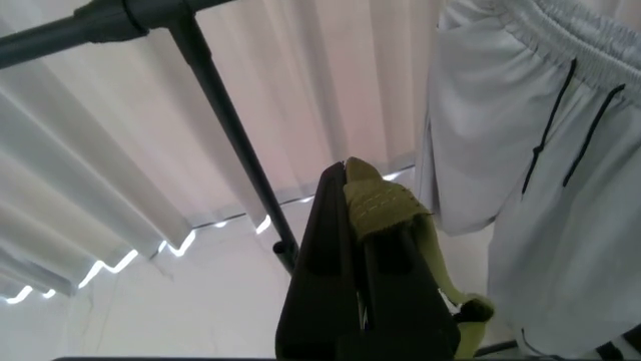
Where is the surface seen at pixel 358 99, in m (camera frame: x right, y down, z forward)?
(0.141, -0.298, 1.170)

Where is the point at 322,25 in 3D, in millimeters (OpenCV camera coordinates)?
(9, -460, 945)

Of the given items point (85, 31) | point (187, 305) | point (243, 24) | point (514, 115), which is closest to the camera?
point (85, 31)

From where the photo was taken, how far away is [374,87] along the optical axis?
1.140m

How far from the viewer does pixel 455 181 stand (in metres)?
0.616

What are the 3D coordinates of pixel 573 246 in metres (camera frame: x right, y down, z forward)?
(0.372, 0.093, 0.469)

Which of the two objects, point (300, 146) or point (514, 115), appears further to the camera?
point (300, 146)

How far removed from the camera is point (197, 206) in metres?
1.465

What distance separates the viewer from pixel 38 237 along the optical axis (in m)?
1.289

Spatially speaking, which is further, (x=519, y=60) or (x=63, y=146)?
(x=63, y=146)

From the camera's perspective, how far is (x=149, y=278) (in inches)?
56.05

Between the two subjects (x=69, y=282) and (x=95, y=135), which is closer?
(x=95, y=135)

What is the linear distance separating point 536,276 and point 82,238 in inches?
63.04

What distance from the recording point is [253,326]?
3.940 feet

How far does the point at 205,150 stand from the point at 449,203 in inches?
32.19

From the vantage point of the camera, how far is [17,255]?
126.5 cm

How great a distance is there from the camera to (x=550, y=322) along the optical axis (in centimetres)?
64.8

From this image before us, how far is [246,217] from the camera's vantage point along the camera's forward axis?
1517 mm

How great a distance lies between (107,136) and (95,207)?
0.307 m

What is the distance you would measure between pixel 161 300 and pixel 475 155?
4.375ft

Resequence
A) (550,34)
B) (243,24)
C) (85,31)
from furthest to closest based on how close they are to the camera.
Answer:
(243,24), (550,34), (85,31)

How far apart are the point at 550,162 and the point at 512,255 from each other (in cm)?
26.8

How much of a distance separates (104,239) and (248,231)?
620 mm
